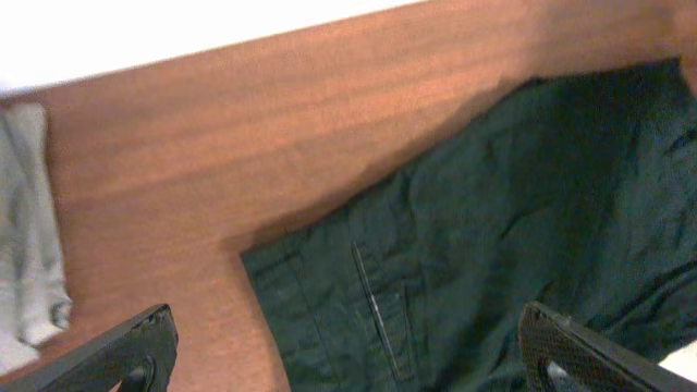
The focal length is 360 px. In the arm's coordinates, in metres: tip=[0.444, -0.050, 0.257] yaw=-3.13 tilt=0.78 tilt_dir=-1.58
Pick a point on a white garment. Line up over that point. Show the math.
White garment: at (35, 301)
Going straight down, the gripper lands at: (343, 316)
Gap right in the image ≈ -0.284 m
Gap up in the image ≈ 0.011 m
Image right, in the arm's axes = (cos(yaw), sin(yaw)) = (cos(-3.13), sin(-3.13)) = (-1.000, -0.012)
Image up, in the arm's axes = (-sin(yaw), cos(yaw)) = (0.012, -1.000)
Move = gap right × image right + gap up × image up = -0.284 × (-1.000, -0.012) + 0.011 × (0.012, -1.000) = (0.284, -0.008) m
Goal = tip + move = (0.444, -0.050) + (0.284, -0.008) = (0.728, -0.058) m
Distance to move = √(0.284² + (-0.008)²) = 0.284 m
Lined up already (within 0.02 m)? 0.284 ≥ 0.02, so no
